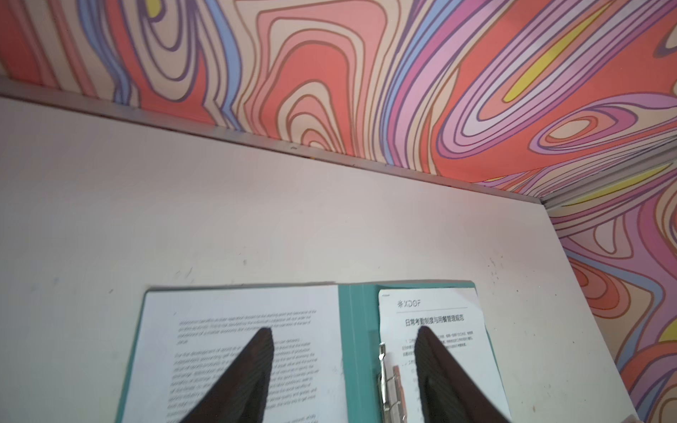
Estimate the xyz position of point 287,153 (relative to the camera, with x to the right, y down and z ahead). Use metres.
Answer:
(-0.084, -0.090, 0.397)

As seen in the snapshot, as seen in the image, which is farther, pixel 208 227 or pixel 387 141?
pixel 387 141

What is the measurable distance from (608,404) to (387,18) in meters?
0.751

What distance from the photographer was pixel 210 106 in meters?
0.342

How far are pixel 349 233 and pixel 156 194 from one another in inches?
10.03

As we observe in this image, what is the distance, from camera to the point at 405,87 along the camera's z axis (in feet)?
1.145

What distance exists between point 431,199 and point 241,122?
374 millimetres

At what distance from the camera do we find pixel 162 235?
273 millimetres

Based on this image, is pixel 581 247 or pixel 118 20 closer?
pixel 118 20

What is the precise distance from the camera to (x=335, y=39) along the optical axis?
0.282 metres

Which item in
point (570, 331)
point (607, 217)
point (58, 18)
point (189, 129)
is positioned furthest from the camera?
point (607, 217)

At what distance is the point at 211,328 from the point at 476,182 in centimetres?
61.9

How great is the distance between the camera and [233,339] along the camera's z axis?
263 mm

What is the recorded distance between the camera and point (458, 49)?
0.308 metres

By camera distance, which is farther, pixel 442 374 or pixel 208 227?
pixel 208 227

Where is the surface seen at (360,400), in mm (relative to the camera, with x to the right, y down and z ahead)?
(27, 213, 291)

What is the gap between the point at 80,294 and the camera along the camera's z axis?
0.229 metres

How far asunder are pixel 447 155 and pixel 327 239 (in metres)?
0.317

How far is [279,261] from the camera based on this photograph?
0.316m

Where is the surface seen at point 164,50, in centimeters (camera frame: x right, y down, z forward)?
(-20.1, -17.5, 27.4)

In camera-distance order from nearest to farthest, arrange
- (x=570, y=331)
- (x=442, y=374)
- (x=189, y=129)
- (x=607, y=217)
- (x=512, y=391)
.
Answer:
(x=442, y=374)
(x=189, y=129)
(x=512, y=391)
(x=570, y=331)
(x=607, y=217)

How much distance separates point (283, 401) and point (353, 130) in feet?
1.196

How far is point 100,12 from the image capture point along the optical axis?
0.788 ft
